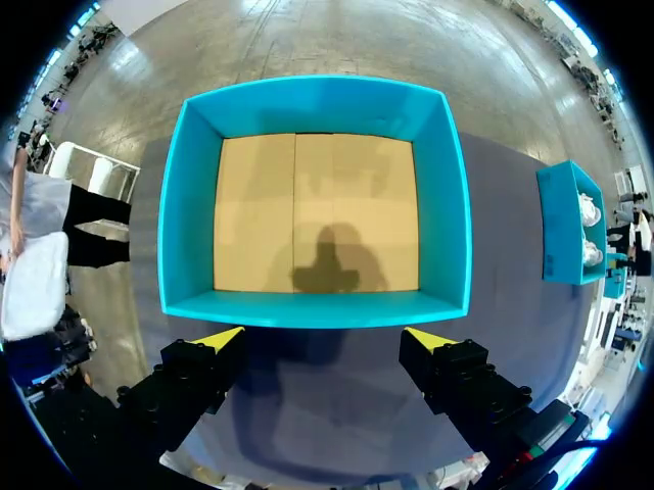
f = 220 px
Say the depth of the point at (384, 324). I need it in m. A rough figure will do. approximately 0.21 m
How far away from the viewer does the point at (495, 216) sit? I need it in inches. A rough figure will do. approximately 14 in
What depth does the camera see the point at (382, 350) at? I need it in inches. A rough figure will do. approximately 14 in
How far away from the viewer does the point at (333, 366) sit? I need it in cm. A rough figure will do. approximately 35 cm
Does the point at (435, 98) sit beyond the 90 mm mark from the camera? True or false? true
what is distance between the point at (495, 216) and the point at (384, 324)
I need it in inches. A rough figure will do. approximately 14 in
